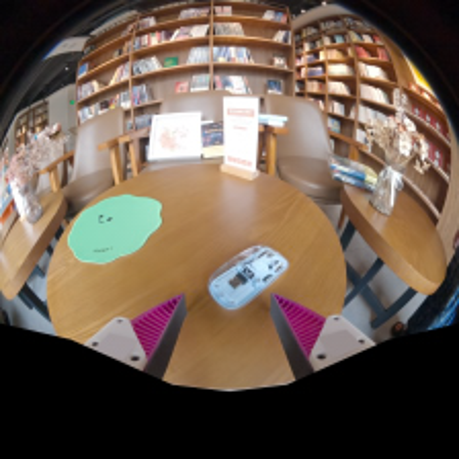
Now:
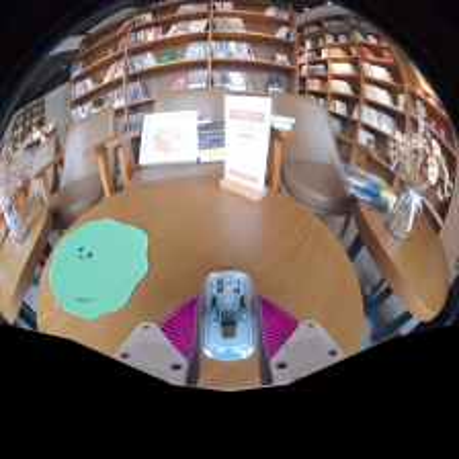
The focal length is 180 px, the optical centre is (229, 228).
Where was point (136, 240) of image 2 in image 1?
[151, 206]
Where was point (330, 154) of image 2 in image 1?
[325, 150]
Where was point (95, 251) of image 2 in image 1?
[114, 216]
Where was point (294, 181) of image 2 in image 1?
[288, 172]
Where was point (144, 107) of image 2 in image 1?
[149, 109]
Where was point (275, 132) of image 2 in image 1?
[269, 128]
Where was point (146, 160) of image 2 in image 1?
[154, 156]
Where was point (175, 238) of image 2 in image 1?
[183, 204]
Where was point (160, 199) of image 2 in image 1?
[170, 180]
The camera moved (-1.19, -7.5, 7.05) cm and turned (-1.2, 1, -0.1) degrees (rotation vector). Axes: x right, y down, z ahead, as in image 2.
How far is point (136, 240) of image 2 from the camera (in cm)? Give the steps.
Same point in image 1: (151, 206)
Lens distortion: too large to triangulate
Depth ≈ 28.3 cm
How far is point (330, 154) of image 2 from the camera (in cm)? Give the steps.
Same point in image 1: (325, 150)
Lens distortion: too large to triangulate
Depth ≈ 92.7 cm
